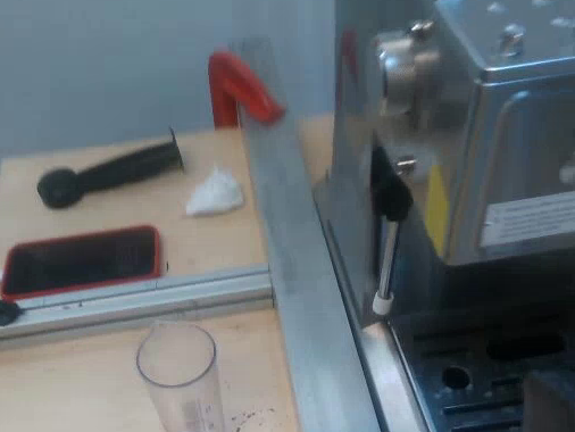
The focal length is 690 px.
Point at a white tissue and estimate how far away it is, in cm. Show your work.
Location: (216, 193)
Endpoints: (198, 216), (235, 179)
Apparent size = √((235 - 198)² + (216 - 179)²) = 52 px
True size ≈ 5.4 cm
Depth = focal length · true size / apparent size = 690 · 5.4 / 52 = 71.7 cm
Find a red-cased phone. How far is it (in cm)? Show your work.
Location: (83, 262)
Endpoints: (3, 273), (161, 250)
Apparent size = √((161 - 3)² + (273 - 250)²) = 160 px
True size ≈ 15.1 cm
Depth = focal length · true size / apparent size = 690 · 15.1 / 160 = 65.1 cm
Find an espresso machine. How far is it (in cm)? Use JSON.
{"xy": [486, 154], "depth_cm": 27.4}
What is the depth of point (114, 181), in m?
0.740
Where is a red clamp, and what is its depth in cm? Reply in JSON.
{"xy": [242, 85], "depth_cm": 74.1}
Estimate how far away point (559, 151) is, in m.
0.276
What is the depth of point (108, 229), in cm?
70.4
